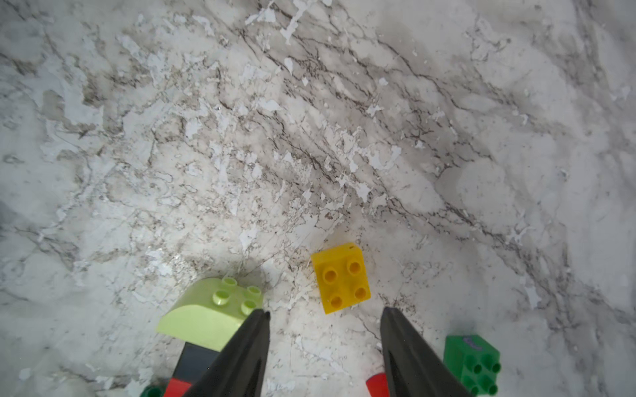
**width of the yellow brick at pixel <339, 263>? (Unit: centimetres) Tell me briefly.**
The yellow brick at pixel <339, 263> is approximately 3.1 centimetres in width.

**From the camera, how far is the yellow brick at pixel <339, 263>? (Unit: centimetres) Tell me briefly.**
From the viewpoint of this photo, the yellow brick at pixel <339, 263> is 14.0 centimetres away.

